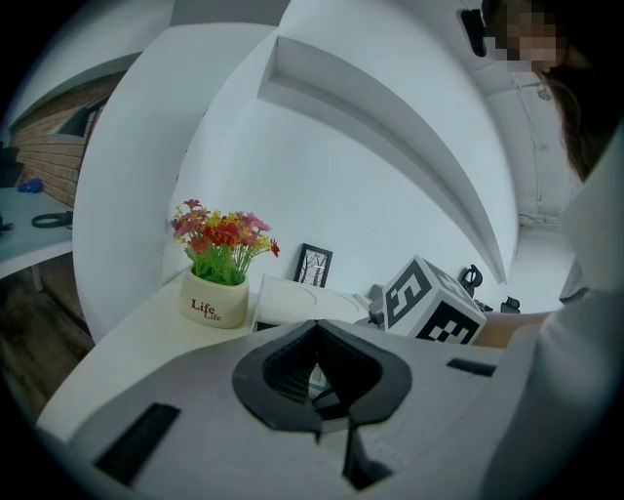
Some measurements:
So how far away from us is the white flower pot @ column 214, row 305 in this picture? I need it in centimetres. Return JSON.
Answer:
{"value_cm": 19.6}
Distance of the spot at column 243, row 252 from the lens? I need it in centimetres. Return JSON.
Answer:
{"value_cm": 22.8}
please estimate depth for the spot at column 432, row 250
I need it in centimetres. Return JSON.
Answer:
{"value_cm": 70.8}
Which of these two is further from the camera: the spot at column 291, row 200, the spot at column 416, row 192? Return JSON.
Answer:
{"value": "spot at column 416, row 192"}
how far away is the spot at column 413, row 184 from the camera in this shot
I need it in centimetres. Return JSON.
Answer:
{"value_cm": 58.3}
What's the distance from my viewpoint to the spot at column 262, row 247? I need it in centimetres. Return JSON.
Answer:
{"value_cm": 20.8}
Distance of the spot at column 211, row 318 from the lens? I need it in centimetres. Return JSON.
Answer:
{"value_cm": 19.7}
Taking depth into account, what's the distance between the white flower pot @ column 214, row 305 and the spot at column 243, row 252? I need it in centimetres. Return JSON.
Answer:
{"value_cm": 9.5}
